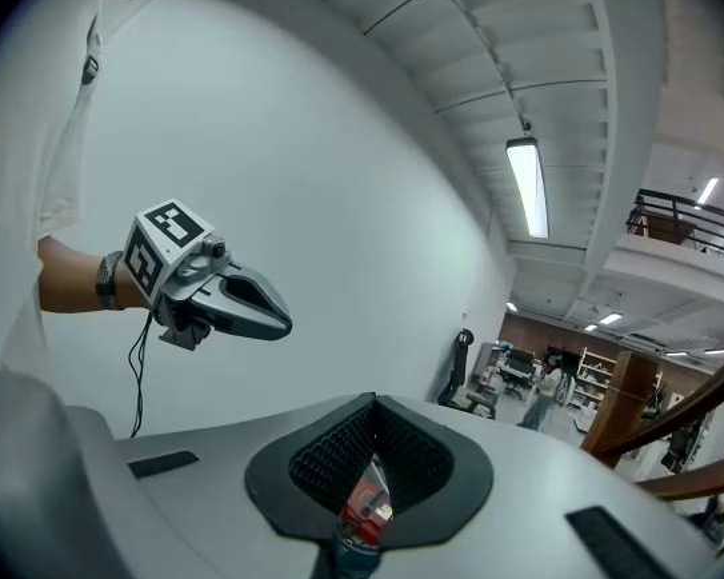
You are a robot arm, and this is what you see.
Query: How far away does point (418, 274) sit from the point where this was shot? [m]
Result: Approx. 1.32 m
Query: Quick one: point (466, 332) or point (279, 328), which is farther out from the camera?
Result: Point (466, 332)
Query: Tell me the distance between the camera and point (227, 294). [m]
Result: Approx. 0.19 m
Query: Based on this photo, what's the distance between point (474, 236) and point (418, 274)? [m]
Result: Approx. 0.91 m
